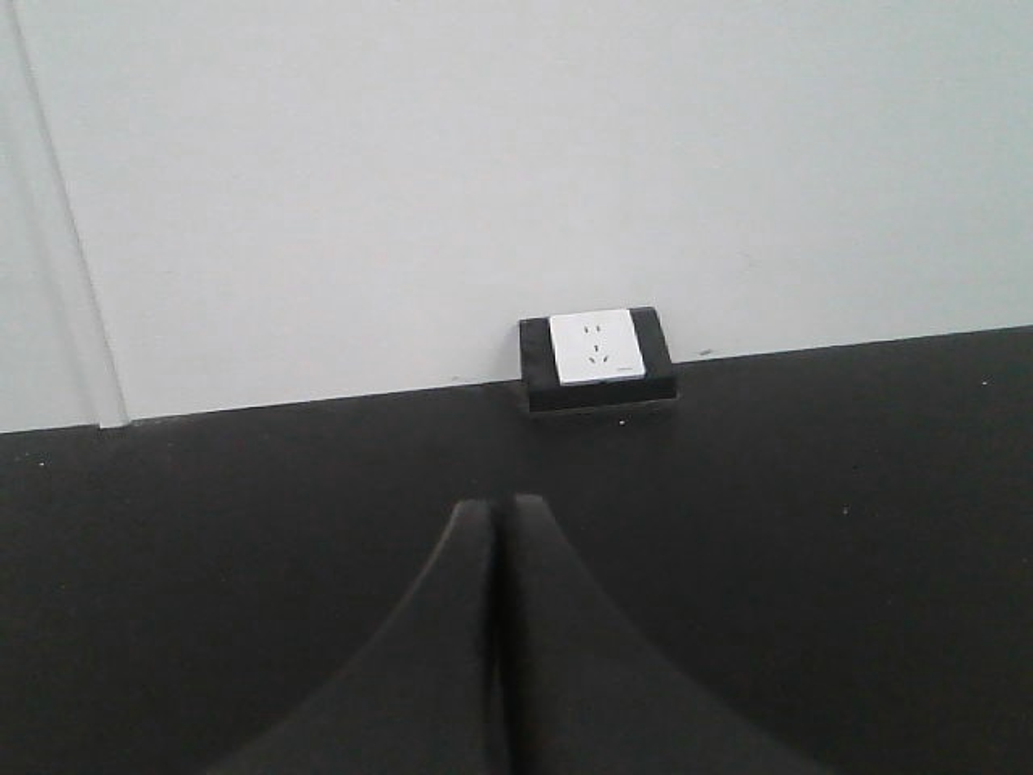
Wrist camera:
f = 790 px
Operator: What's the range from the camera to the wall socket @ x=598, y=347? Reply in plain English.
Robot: It's roughly 31.5 inches from the lens.
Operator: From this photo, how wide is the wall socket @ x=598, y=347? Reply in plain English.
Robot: It measures about 3.4 inches.
